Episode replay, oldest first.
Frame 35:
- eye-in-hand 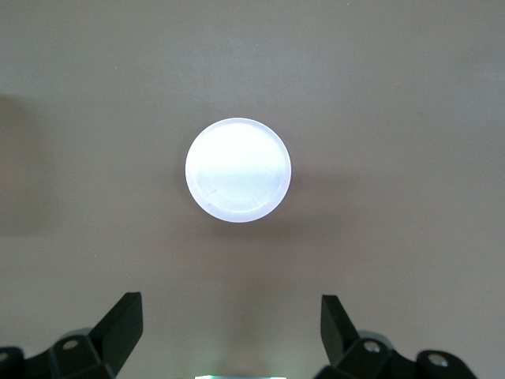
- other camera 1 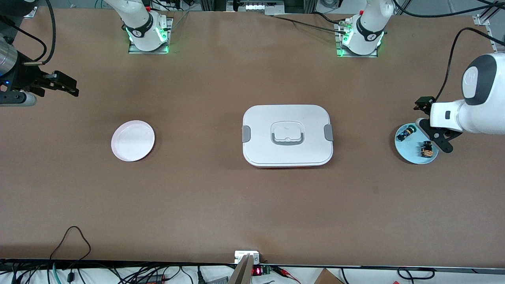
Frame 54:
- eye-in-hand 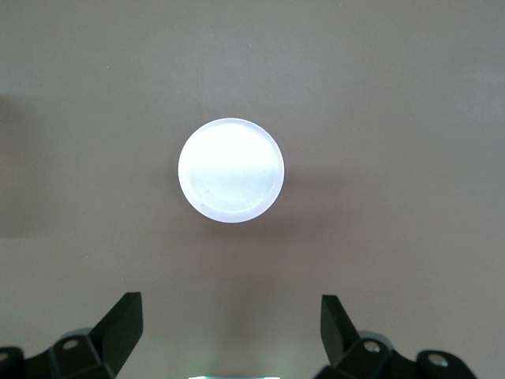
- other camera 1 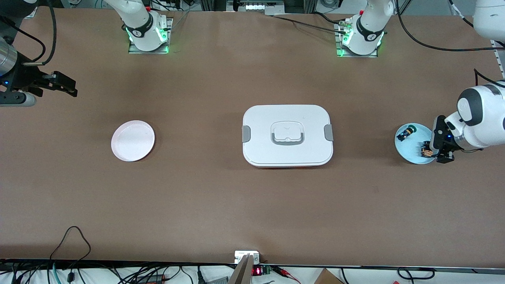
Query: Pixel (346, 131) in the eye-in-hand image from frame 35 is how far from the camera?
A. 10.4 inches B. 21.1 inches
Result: B
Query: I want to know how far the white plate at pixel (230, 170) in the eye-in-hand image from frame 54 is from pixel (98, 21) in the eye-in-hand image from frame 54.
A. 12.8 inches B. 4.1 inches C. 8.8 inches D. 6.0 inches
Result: A
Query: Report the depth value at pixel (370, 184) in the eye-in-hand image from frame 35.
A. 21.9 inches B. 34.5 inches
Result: A
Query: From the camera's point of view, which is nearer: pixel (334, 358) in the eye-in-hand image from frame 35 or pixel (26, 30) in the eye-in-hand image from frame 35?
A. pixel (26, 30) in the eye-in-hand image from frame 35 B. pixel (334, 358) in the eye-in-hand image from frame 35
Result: B
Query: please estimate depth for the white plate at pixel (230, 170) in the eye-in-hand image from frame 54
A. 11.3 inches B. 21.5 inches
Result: B
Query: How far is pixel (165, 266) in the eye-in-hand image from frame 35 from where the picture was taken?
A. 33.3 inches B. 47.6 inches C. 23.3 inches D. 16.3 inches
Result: C
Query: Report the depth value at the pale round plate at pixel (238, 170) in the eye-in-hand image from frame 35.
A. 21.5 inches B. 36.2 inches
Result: A
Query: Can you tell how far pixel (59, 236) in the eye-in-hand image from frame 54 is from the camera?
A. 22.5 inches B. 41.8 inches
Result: A
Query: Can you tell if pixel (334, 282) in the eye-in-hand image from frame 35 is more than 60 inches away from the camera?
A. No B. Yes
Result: A
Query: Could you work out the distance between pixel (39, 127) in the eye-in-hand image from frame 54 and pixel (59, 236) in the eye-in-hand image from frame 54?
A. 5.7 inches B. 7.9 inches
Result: B
